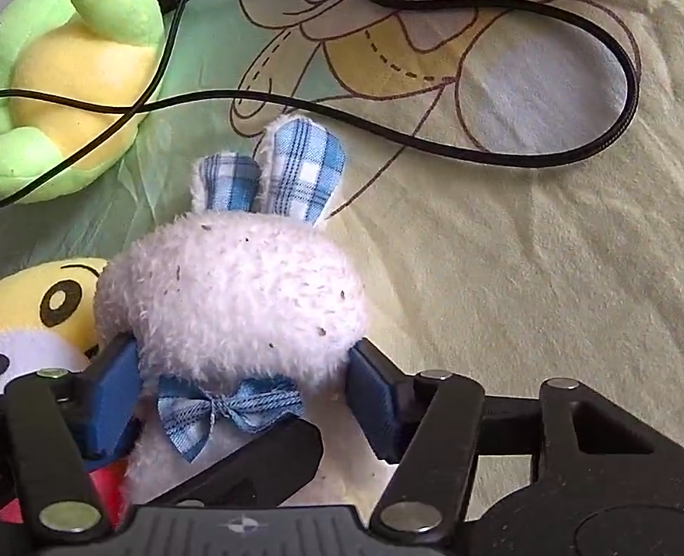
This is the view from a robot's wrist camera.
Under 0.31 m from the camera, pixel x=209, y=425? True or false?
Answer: true
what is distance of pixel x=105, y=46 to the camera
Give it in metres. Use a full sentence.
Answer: The camera is separated from pixel x=105, y=46 by 0.262 m.
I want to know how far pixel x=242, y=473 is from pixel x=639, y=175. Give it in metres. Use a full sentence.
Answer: The 3D distance between pixel x=242, y=473 and pixel x=639, y=175 comes to 0.132 m.
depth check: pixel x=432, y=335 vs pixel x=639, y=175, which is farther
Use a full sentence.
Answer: Between pixel x=432, y=335 and pixel x=639, y=175, the greater distance from the camera belongs to pixel x=432, y=335.
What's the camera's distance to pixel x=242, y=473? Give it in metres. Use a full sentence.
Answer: The distance from the camera to pixel x=242, y=473 comes out to 0.120 m.
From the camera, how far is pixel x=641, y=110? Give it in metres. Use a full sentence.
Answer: From where the picture was taken, pixel x=641, y=110 is about 0.155 m away.
